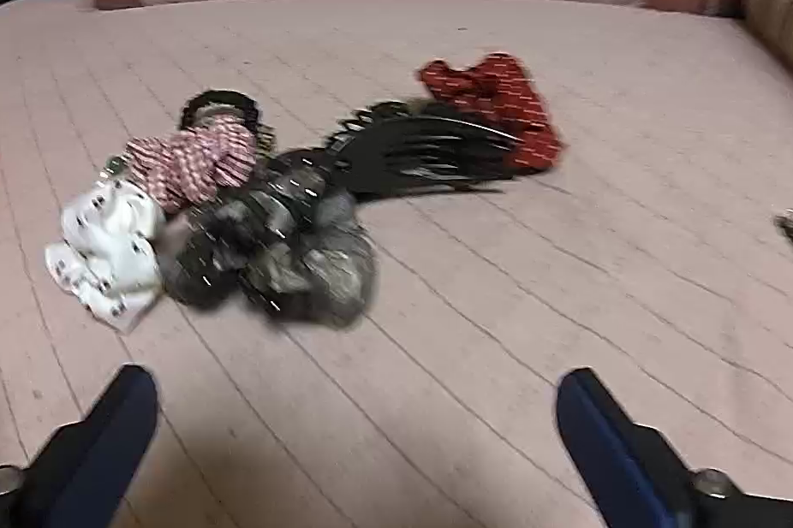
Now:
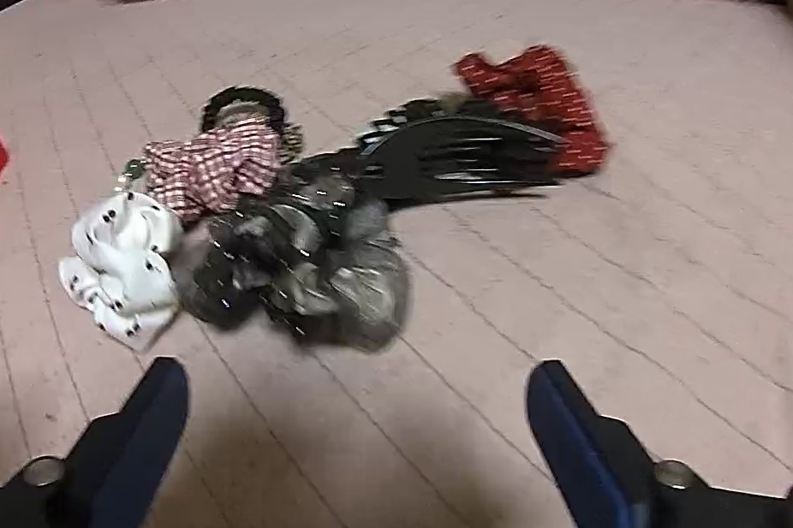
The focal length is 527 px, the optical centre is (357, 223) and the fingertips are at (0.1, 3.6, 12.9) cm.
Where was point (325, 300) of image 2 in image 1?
[299, 279]
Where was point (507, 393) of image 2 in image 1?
[469, 368]
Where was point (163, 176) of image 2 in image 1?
[145, 171]
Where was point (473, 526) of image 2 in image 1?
[443, 490]
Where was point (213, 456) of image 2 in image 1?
[193, 425]
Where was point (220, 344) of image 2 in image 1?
[199, 324]
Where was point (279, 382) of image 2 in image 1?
[254, 356]
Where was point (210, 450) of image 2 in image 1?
[190, 419]
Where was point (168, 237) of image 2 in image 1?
[151, 225]
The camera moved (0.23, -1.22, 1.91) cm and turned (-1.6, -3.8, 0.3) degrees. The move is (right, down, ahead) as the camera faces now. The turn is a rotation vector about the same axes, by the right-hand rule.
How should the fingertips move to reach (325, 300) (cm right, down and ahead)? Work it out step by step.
Same point in image 1: (299, 279)
Lens distortion: small
Without the rotation = (299, 279) rotated by (1.6, 3.8, -0.3) degrees = (335, 264)
Shift in y = 264 − 300 = -36 px
Pixels from centre = 264 − 223 = 41 px
Depth = (focal length × move down − pixels from centre × move ahead) ÷ shift = (527 × (-1.22) − 41 × 1.91) ÷ (-36) = (-642.94 − 78.31) ÷ (-36) = -721.25 ÷ (-36) = 20.0 cm
Right of the camera = (x − centre x) × depth ÷ focal length = (325 − 357) × 20.0 ÷ 527 = -1.2 cm
Down from the camera = (y − centre y) × depth ÷ focal length = (300 − 223) × 20.0 ÷ 527 = 2.9 cm
Offset = (right, down, depth) − fingertips = (-1.2, 2.9, 20.0) − (0.1, 3.6, 12.9) = (-1.3, -0.7, 7.1) cm
Between the fingers? no
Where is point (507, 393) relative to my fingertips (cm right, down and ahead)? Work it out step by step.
Same point in image 1: (469, 368)
Lens distortion: too large to triangulate
Depth ≈ 19.6 cm
Right of the camera ≈ 6.0 cm
Down from the camera ≈ 6.7 cm
Offset = (right, down, depth) − fingertips = (6.0, 6.7, 19.6) − (0.1, 3.6, 12.9) = (5.9, 3.1, 6.7) cm
Between the fingers? no
